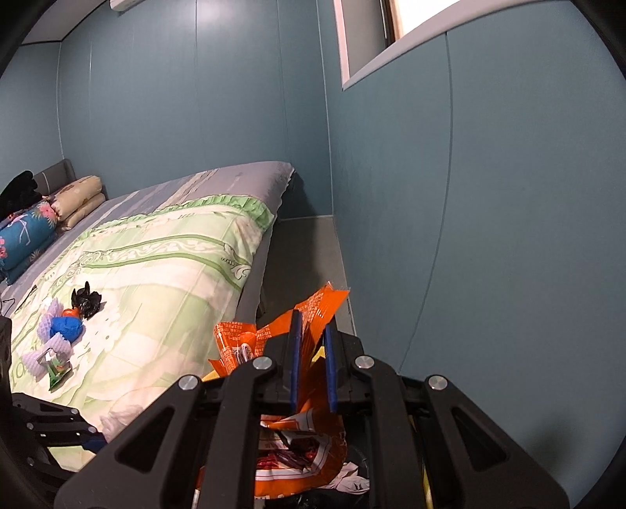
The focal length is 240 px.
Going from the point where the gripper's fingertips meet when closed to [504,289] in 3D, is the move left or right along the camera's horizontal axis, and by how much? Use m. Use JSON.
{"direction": "right", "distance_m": 0.129}

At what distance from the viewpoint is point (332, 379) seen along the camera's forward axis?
2.82 inches

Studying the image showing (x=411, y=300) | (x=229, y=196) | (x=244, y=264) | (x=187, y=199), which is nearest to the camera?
(x=411, y=300)

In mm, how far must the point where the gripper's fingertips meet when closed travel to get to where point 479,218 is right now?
143

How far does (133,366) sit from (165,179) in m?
1.82

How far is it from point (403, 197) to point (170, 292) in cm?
42.5

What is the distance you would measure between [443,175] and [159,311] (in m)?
0.45

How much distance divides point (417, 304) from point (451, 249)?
4.66 inches

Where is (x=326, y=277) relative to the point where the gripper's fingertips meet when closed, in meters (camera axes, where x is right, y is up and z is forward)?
(0.072, -0.079, 1.086)

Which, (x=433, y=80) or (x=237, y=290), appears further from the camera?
(x=237, y=290)

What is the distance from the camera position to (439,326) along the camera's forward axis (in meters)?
0.23

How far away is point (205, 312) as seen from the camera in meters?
0.39

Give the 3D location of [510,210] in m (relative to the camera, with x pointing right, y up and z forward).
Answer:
(0.126, 0.028, 0.112)

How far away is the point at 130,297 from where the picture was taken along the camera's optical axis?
14.81 inches

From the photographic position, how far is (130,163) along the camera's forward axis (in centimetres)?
149.8

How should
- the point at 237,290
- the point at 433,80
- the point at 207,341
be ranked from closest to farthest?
1. the point at 433,80
2. the point at 207,341
3. the point at 237,290

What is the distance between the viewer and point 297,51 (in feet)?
3.78

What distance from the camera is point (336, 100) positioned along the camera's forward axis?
0.93 metres

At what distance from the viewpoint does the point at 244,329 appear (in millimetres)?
143

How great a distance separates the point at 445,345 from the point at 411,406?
0.19 m

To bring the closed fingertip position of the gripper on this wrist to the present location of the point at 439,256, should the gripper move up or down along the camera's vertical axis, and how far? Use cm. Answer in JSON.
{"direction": "up", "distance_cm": 3.5}

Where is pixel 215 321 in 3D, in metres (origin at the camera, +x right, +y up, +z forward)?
(-0.176, -0.121, 0.401)

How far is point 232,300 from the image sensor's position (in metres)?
0.47

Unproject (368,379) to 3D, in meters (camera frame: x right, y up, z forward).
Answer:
(0.019, -0.041, 0.070)

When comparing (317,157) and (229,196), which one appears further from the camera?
(317,157)

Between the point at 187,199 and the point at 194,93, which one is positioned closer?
the point at 187,199

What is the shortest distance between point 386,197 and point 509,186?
30.0 centimetres
